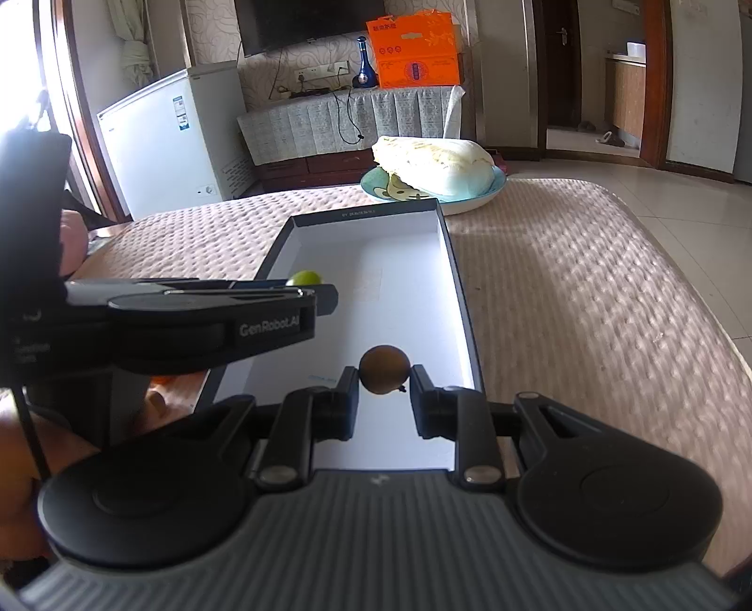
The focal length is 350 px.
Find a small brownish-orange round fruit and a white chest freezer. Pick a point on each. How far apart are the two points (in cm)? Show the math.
Small brownish-orange round fruit: at (383, 368), depth ≈ 13.9 cm
White chest freezer: at (187, 140), depth ≈ 153.0 cm
Gap across the image ≈ 132.2 cm
Depth gap = 153.0 − 13.9 = 139.1 cm
Distance = √(gap across the image² + depth gap²) = √(132.2² + 139.1²) = 191.9 cm
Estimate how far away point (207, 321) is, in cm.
9.3
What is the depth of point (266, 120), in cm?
164.7
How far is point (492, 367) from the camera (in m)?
0.235
